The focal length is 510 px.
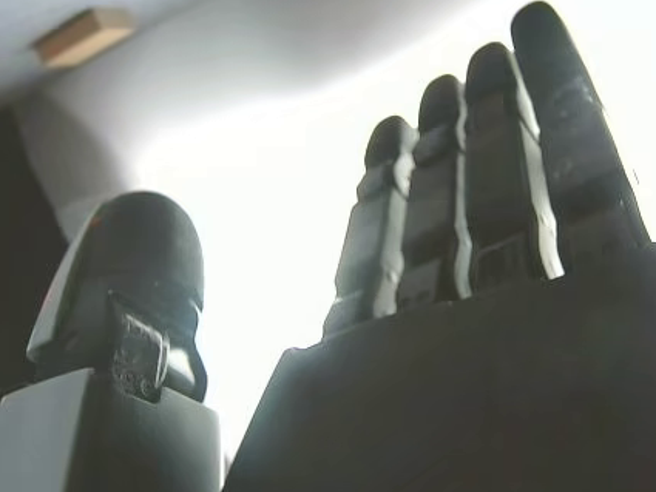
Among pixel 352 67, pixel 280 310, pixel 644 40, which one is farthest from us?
pixel 280 310

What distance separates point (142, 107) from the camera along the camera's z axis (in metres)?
0.431

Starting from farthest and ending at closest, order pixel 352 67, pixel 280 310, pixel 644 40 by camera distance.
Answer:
1. pixel 280 310
2. pixel 352 67
3. pixel 644 40

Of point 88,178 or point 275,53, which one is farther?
point 88,178

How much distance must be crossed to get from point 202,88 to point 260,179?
0.273ft

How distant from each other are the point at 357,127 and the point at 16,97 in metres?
0.311

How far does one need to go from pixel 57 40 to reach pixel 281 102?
0.149 metres

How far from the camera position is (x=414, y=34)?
346 mm

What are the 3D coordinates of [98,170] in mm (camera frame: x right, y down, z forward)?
(-206, -69, 485)

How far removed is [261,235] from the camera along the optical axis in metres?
0.446

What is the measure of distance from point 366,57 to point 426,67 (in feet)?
0.148

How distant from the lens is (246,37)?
39.0 centimetres

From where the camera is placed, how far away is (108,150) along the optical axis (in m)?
0.457

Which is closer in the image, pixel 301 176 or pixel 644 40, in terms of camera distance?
pixel 644 40

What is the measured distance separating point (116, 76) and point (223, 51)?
9.6 cm

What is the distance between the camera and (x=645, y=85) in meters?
0.304

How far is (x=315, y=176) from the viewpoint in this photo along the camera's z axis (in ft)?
1.353

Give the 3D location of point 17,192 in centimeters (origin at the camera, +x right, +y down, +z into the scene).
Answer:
(-31.4, -5.6, 55.6)

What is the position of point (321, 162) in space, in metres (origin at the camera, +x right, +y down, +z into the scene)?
(-0.005, -0.067, 0.407)

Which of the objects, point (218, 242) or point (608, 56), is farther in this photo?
point (218, 242)

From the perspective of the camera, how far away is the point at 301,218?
16.93 inches

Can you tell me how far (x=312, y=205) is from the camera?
422 mm

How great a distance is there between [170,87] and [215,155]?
0.205 feet
